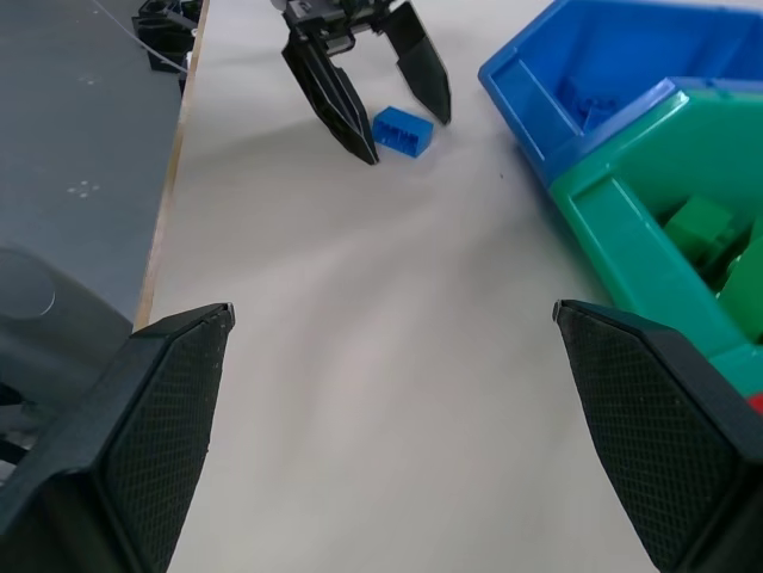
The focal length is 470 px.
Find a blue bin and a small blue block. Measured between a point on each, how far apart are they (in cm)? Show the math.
Blue bin: at (591, 65), depth ≈ 29.2 cm
Small blue block: at (398, 130), depth ≈ 26.8 cm
Gap across the image ≈ 13.2 cm
Depth gap = 29.2 − 26.8 = 2.4 cm
Distance = √(gap across the image² + depth gap²) = √(13.2² + 2.4²) = 13.4 cm
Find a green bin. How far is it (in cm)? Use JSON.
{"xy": [695, 146], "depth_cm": 20.2}
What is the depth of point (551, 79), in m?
0.295
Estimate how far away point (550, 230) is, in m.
0.245
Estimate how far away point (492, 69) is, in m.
0.285
